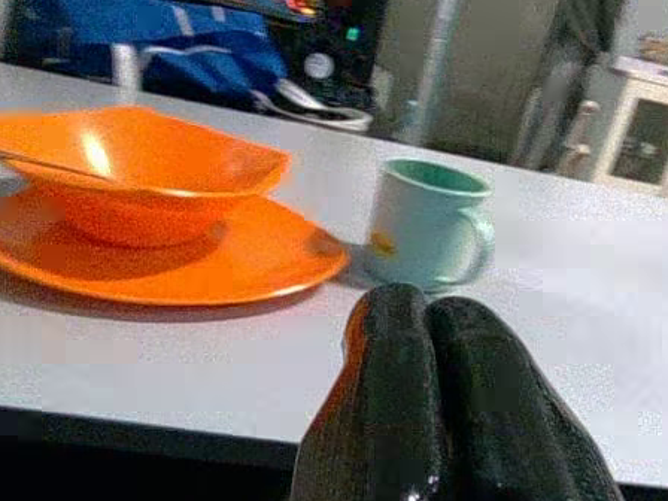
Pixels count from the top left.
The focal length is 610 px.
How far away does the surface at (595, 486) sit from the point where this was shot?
about 5.7 centimeters
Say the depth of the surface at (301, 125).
about 81.3 centimeters
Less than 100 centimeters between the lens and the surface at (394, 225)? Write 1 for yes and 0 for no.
1
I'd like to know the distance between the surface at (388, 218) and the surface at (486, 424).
about 34.4 centimeters
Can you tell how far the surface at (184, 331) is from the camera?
about 31.4 centimeters
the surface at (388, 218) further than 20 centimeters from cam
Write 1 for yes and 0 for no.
1
